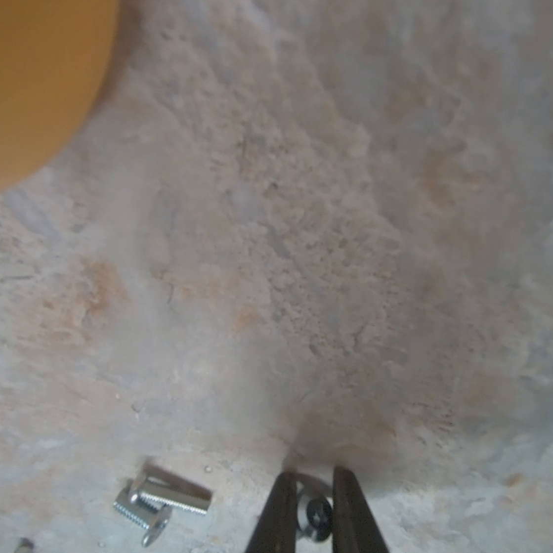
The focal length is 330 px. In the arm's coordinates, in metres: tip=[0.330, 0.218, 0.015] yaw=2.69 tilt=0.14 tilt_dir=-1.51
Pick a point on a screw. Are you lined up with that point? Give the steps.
Screw: pixel (151, 519)
Spot straight below the gripper: (316, 486)
Offset right in the image ≈ -0.049 m
Offset up in the image ≈ -0.013 m
Image right, in the arm's axes = (cos(yaw), sin(yaw)) = (cos(2.69), sin(2.69)) = (-0.900, 0.436)
Image up, in the arm's axes = (-sin(yaw), cos(yaw)) = (-0.436, -0.900)
Move = offset right * image right + offset up * image up = -0.049 * (-0.900, 0.436) + (-0.013) * (-0.436, -0.900) = (0.050, -0.010) m
Goal = tip + move = (0.330, 0.218) + (0.050, -0.010) = (0.380, 0.208) m
Length of the move = sqrt(0.050^2 + (-0.010)^2) = 0.051 m
Lined up (within 0.02 m)? 0.051 >= 0.02, so no
